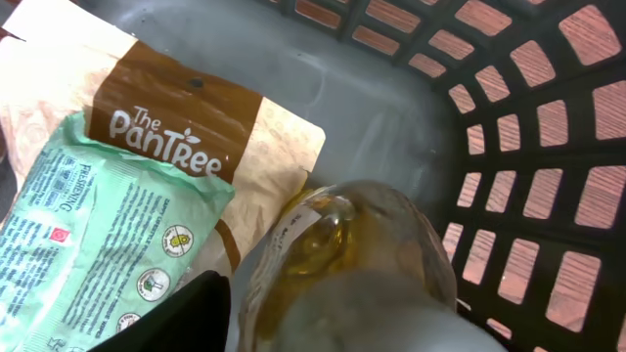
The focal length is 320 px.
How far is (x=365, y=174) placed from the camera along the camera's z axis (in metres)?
0.198

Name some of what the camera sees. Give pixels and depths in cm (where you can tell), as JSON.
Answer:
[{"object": "brown PanTree pouch", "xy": [187, 128], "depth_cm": 15.0}, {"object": "green wipes pack", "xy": [89, 235], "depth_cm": 12.6}, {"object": "glass jar", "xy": [342, 264]}]

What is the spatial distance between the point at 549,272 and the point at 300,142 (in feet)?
0.430

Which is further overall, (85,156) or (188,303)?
(85,156)

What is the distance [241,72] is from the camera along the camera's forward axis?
0.190 meters

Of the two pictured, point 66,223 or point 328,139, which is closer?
point 66,223

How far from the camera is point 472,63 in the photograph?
0.156 meters

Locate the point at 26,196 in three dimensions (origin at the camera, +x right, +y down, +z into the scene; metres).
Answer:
(-0.113, 0.008, 0.124)

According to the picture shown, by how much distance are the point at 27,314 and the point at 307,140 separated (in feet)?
0.481

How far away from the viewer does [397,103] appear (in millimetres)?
199

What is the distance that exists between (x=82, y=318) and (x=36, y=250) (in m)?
0.032

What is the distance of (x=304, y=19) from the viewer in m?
0.178

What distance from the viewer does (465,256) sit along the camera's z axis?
16.2cm

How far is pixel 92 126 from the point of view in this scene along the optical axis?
13.9 centimetres

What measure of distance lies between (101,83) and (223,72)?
65mm

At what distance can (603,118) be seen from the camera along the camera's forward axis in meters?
0.115

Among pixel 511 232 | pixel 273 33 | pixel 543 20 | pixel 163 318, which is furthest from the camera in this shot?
pixel 273 33

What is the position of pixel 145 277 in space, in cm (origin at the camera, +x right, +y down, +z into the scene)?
(-6.8, 4.1, 12.7)
